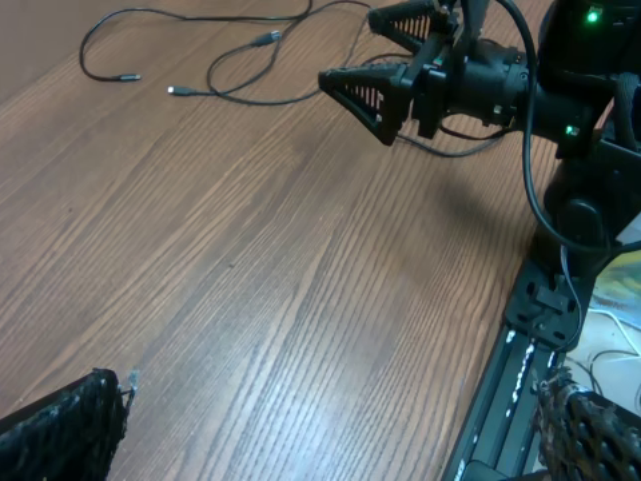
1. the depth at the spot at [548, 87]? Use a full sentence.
The spot at [548, 87] has a depth from the camera of 31 centimeters.
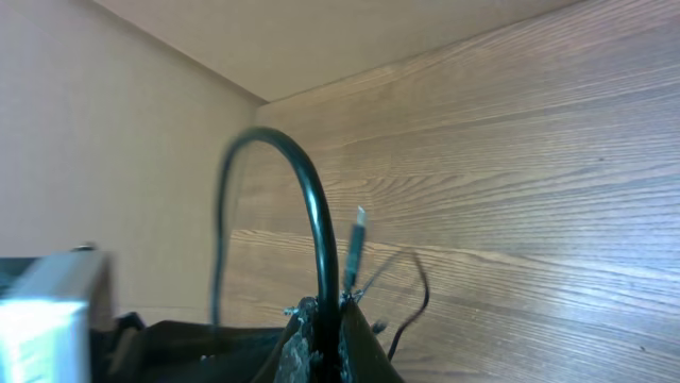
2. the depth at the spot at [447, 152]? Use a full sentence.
The spot at [447, 152] has a depth from the camera of 59 centimeters.
